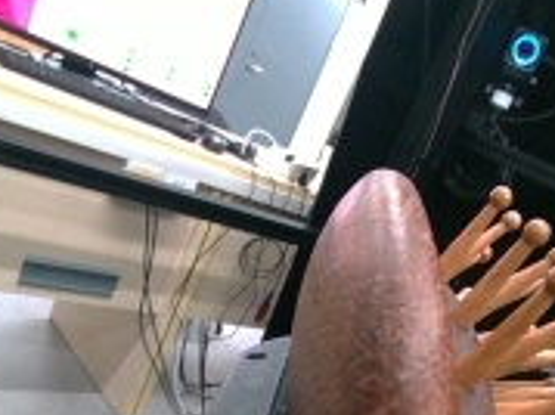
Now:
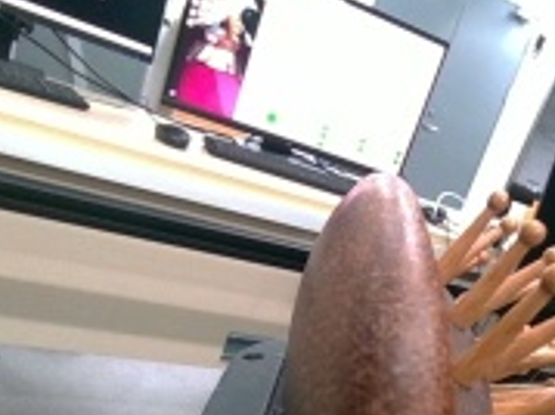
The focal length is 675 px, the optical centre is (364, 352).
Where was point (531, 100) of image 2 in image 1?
[356, 50]
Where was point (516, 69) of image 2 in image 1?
[341, 18]
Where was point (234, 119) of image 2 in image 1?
[29, 31]
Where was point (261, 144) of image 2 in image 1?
[61, 61]
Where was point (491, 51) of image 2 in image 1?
out of view
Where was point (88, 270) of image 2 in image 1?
out of view
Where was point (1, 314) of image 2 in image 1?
out of view
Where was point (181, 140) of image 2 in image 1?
out of view
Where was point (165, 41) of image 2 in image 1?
out of view
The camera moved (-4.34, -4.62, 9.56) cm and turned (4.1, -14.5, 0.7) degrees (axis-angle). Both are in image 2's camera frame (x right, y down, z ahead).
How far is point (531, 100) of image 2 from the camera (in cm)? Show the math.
Match in image 1: (356, 50)
Lens distortion: small
With the camera's turn undone = (356, 50) rotated by (-4.1, 14.5, -0.7) degrees = (524, 98)
Shift in x = 524 - 531 = -7 px, too small to triangulate
Depth by eye ~ 468.5 cm
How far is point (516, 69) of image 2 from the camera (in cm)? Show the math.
Match in image 1: (341, 18)
Lens distortion: small
With the camera's turn undone = (341, 18) rotated by (-4.1, 14.5, -0.7) degrees = (508, 69)
Shift in x = 508 - 516 = -8 px, too small to triangulate
Depth by eye ~ 462.8 cm
